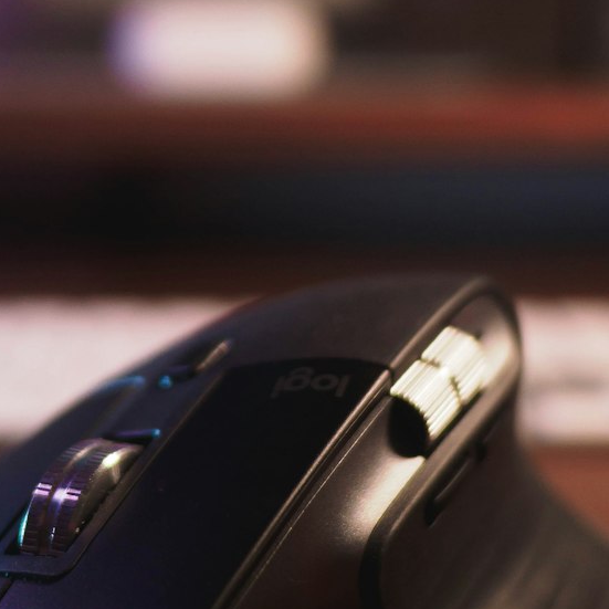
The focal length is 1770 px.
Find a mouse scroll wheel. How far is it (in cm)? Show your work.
Position in the image: (438, 388)
Edges: (402, 453), (469, 335)
Apparent span = √((469 - 402)² + (453 - 335)²) = 136 px
Physical span ≈ 1.9 cm
Depth = focal length × physical span / apparent span = 1770 × 1.9 / 136 = 24.7 cm
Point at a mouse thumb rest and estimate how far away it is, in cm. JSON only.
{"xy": [514, 584], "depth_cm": 25.7}
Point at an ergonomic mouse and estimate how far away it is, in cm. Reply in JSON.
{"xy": [269, 534], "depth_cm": 23.2}
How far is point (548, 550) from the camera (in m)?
0.268
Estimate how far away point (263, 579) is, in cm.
23.0
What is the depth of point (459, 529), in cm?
25.4
